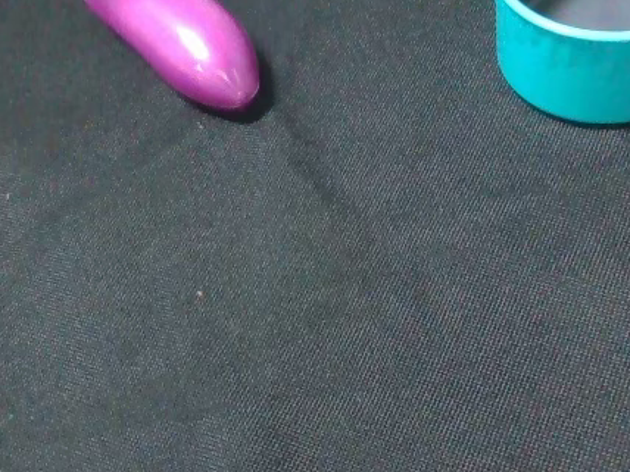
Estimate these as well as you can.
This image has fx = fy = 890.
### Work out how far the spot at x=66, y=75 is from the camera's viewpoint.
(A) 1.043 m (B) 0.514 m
(B) 0.514 m

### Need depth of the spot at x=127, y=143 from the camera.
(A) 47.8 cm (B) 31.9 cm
(A) 47.8 cm

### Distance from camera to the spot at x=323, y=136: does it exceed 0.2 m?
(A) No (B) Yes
(B) Yes

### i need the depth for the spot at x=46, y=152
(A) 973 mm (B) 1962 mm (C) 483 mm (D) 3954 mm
(C) 483 mm

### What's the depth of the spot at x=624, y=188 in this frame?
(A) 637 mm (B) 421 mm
(B) 421 mm

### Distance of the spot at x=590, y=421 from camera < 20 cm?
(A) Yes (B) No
(B) No

